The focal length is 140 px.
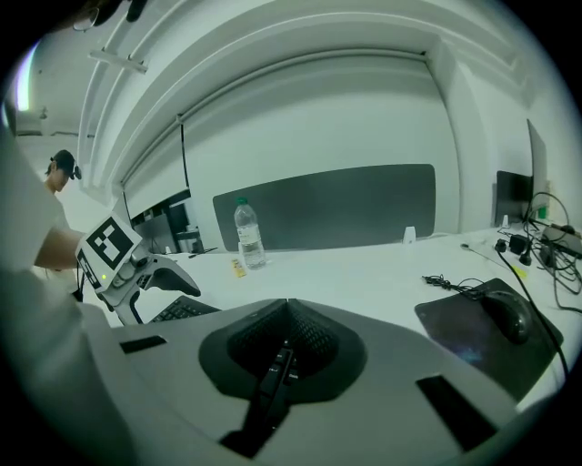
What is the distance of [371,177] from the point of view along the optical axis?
382 mm

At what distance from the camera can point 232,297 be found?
0.982 ft

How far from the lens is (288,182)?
1.498 feet

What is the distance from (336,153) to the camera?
456mm

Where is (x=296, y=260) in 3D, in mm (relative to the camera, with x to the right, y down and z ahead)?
(13, 94, 430)

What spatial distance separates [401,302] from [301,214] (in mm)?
376

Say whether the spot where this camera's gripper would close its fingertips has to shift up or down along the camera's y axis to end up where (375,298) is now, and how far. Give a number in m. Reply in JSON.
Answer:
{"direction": "down", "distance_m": 0.083}

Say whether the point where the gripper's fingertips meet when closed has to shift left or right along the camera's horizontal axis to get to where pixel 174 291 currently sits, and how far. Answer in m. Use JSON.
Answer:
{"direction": "left", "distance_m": 0.345}

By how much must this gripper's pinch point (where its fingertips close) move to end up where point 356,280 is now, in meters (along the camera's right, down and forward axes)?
(0.158, 0.063, 0.189)

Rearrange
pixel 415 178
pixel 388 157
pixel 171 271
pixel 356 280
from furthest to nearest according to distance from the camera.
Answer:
1. pixel 388 157
2. pixel 415 178
3. pixel 356 280
4. pixel 171 271

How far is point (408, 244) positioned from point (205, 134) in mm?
1010

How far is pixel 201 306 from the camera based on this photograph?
25.1 cm

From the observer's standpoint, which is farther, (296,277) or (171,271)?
(296,277)

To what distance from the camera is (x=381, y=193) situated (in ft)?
1.260

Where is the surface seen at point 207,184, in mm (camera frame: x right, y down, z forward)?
(-435, -243, 627)

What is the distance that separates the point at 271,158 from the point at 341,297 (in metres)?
0.537

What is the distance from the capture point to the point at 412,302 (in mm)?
197

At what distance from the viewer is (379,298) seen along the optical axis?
233 mm

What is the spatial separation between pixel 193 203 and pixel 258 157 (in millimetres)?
484

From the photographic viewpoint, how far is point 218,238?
70.7cm

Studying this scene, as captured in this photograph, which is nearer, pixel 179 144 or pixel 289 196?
pixel 289 196

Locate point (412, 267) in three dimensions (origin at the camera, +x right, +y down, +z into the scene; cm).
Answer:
(31.0, 9.2, 28.1)

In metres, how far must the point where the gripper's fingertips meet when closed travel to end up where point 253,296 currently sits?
0.231

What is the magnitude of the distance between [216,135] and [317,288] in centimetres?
76.9

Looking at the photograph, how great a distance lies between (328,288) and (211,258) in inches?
19.41

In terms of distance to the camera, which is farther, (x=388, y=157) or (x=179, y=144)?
(x=179, y=144)

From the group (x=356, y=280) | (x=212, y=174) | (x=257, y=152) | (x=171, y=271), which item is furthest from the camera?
(x=212, y=174)
